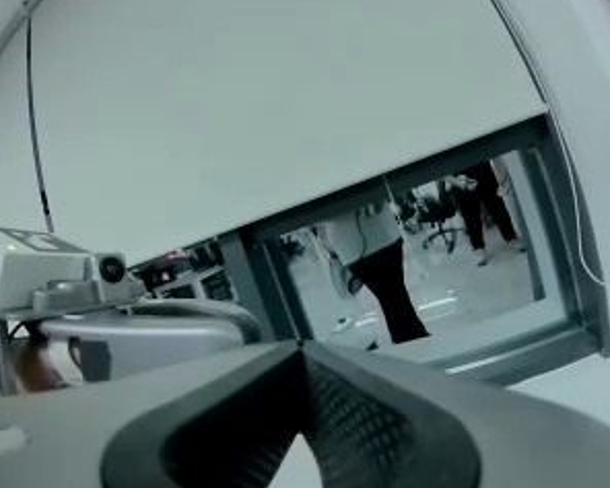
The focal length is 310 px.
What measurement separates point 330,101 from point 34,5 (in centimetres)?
172.5

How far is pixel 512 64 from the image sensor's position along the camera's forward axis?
622 millimetres

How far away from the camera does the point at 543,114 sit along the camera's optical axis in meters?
0.622

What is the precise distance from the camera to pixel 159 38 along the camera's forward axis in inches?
34.36

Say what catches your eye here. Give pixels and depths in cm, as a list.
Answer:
- blind [258, 25]: 77.9 cm

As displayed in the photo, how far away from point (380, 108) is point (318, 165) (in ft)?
0.736

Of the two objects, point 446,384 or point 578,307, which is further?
point 578,307

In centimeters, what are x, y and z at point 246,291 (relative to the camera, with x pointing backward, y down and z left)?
(-94.0, 14.5, 17.6)

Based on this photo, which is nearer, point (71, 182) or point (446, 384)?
point (446, 384)

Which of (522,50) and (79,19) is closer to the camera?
(522,50)

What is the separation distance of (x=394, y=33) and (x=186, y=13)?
693mm

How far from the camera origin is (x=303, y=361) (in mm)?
104

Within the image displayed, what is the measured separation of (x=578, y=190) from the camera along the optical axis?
610mm

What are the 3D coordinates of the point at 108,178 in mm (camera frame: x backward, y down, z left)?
(-1040, -230, 744)

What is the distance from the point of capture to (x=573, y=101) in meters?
0.503

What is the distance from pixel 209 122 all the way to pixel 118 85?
459mm

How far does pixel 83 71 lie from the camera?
1000 millimetres

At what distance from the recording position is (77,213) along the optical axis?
112.6cm
